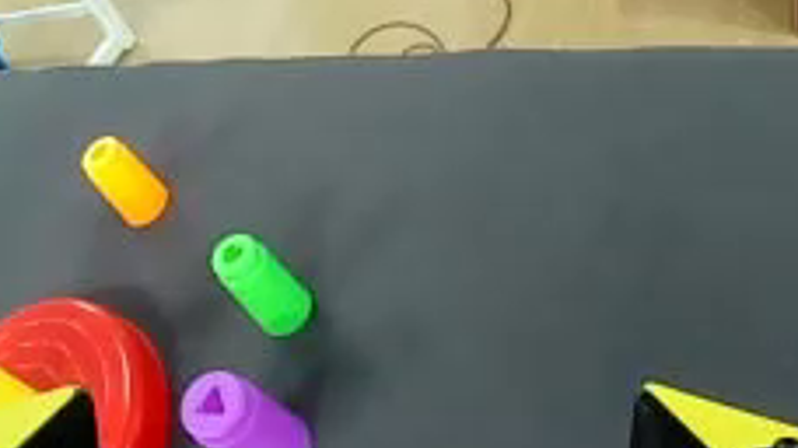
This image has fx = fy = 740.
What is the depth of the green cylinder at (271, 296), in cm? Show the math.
Physical size ~ 5.8 cm
Edges: (218, 243), (302, 327)
Size in pixels = sqrt((302 - 218)**2 + (327 - 243)**2) = 119 px
Distance from the camera = focal length * physical size / size in pixels = 740 * 5.8 / 119 = 36.1 cm
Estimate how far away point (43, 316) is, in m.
0.382
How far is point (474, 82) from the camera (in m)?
0.423
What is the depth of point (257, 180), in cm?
43.6
